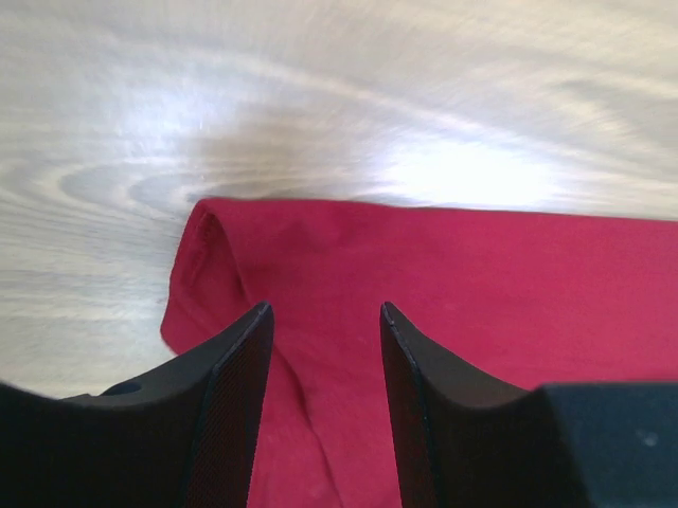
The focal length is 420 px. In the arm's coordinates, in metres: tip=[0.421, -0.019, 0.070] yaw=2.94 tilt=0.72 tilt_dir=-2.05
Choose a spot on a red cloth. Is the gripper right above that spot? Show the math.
Red cloth: at (540, 296)
Where the gripper would land: (303, 278)
Gap right in the picture ≈ 0.128 m
Gap up in the picture ≈ -0.016 m
Picture right, in the arm's axes = (cos(yaw), sin(yaw)) = (cos(2.94), sin(2.94)) = (-0.980, 0.200)
Picture up, in the arm's axes = (-sin(yaw), cos(yaw)) = (-0.200, -0.980)
Move = gap right × picture right + gap up × picture up = 0.128 × (-0.980, 0.200) + (-0.016) × (-0.200, -0.980) = (-0.122, 0.041) m
New position = tip + move = (0.421, -0.019) + (-0.122, 0.041) = (0.299, 0.022) m
Distance to move = √((-0.122)² + 0.041²) = 0.129 m
Lined up (within 0.02 m)? 0.129 ≥ 0.02, so no
